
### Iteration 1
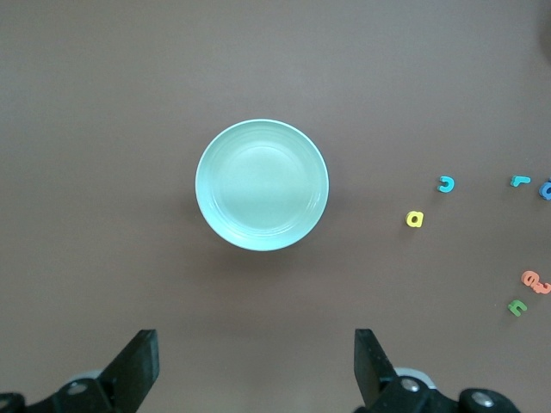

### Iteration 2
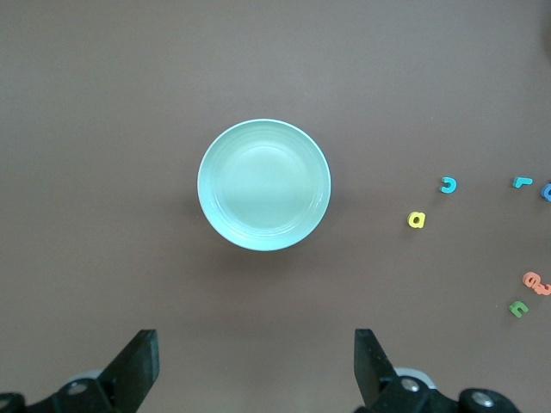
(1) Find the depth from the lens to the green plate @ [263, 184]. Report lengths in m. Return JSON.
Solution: {"result_m": 0.511}
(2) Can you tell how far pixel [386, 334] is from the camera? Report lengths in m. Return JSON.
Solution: {"result_m": 0.581}
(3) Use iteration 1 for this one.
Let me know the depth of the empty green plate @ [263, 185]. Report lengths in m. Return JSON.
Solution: {"result_m": 0.512}
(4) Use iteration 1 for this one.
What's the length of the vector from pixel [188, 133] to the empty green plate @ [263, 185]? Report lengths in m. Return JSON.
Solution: {"result_m": 0.136}
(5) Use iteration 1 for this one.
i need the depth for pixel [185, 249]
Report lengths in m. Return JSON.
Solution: {"result_m": 0.539}
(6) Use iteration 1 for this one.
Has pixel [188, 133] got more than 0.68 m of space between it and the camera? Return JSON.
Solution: {"result": false}
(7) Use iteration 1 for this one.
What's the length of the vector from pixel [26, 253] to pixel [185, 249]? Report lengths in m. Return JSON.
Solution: {"result_m": 0.258}
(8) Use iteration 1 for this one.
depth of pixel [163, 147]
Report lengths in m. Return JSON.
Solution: {"result_m": 0.504}
